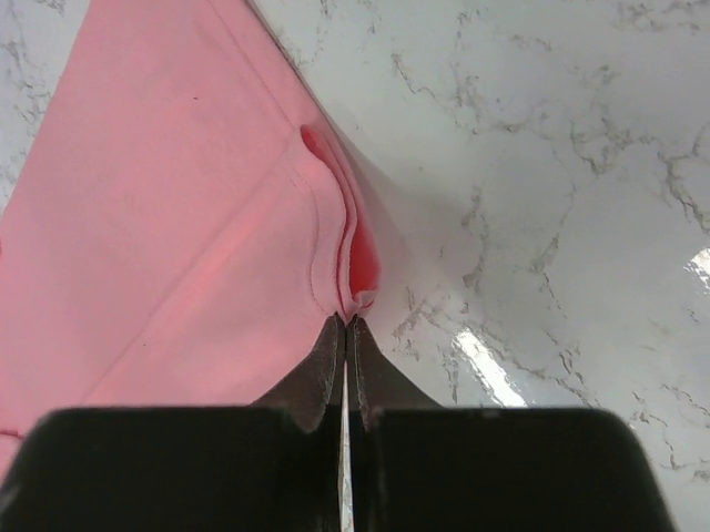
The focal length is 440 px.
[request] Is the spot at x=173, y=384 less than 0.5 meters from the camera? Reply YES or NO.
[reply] YES
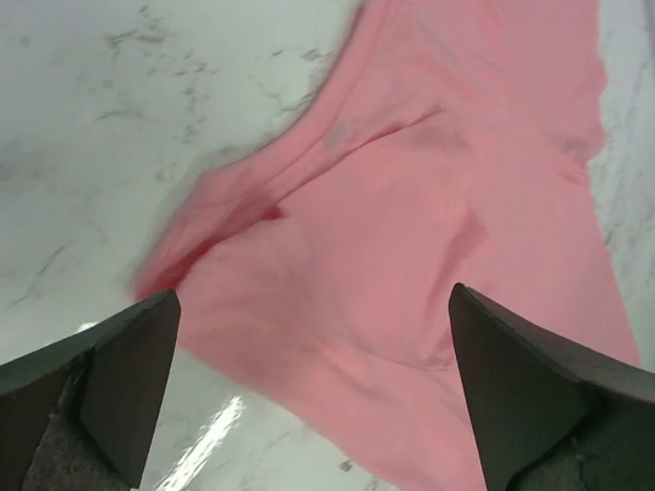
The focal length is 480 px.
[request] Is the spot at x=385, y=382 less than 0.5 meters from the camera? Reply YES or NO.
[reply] YES
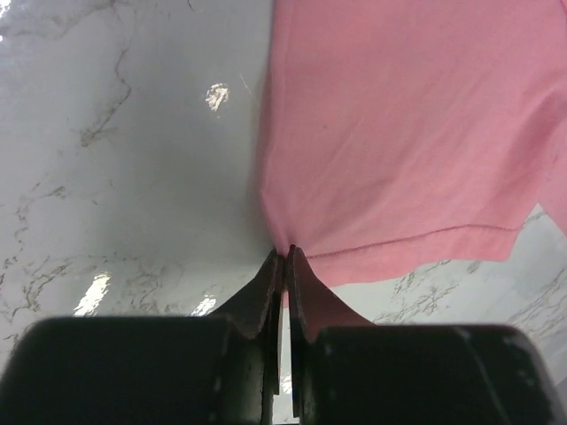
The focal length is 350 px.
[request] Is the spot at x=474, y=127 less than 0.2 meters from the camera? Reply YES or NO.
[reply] YES
